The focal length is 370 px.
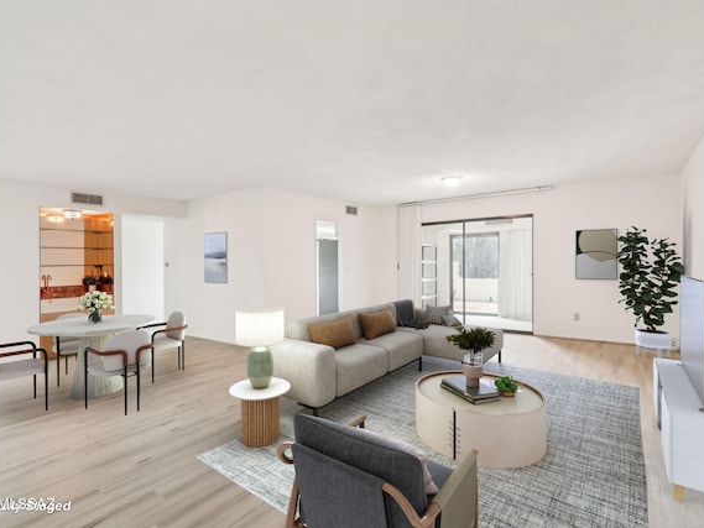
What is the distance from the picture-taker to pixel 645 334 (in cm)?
503

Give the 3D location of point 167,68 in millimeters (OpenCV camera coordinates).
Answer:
(-1169, -1237, 2292)

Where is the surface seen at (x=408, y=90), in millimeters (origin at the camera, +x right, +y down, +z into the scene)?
(410, -1259, 2678)

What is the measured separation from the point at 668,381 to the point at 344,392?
242 cm

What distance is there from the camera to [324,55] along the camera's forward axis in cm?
219

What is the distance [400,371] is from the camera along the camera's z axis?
4.56 m

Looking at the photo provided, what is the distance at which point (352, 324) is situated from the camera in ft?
13.7

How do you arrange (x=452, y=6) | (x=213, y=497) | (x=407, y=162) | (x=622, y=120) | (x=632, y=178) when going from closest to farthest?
1. (x=452, y=6)
2. (x=213, y=497)
3. (x=622, y=120)
4. (x=407, y=162)
5. (x=632, y=178)

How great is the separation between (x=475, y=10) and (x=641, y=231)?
514 centimetres

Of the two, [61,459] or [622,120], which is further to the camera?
[622,120]

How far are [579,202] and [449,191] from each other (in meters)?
2.06

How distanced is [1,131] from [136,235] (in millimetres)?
5034

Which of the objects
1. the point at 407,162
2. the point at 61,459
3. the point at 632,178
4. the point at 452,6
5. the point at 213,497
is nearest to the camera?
the point at 452,6

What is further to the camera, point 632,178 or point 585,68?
point 632,178

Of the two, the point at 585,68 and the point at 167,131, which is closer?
the point at 585,68

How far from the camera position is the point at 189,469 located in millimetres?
2439

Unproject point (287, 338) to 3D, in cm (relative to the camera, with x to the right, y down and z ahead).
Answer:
(-67, 77, 380)

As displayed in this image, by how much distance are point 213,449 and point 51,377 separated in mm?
3118

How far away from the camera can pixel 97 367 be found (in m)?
3.44

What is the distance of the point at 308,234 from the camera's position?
6.67 meters

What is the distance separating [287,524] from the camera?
1526 millimetres

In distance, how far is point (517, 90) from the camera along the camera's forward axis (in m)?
2.71

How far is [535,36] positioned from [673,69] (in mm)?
1169
